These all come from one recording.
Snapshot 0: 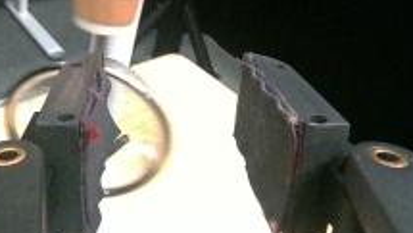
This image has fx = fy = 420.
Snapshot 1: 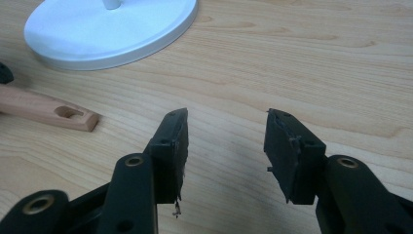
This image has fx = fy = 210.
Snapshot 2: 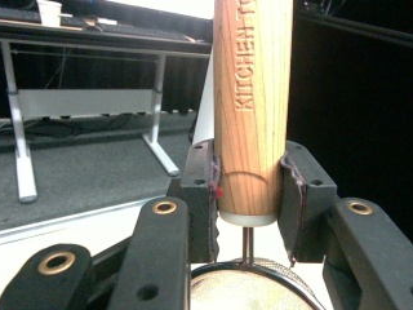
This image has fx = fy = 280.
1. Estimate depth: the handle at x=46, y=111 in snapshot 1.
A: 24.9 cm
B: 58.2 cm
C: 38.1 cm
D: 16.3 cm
D
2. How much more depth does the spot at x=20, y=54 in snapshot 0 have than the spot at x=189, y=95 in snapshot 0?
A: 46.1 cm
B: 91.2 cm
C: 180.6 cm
B
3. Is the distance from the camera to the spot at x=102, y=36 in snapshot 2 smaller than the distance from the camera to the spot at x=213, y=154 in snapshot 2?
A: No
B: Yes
A
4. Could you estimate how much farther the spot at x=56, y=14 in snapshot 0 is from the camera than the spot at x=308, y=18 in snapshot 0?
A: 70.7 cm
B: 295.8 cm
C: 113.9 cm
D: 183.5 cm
A
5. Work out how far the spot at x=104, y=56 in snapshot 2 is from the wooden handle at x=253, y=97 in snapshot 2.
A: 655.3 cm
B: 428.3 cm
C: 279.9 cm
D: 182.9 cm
D
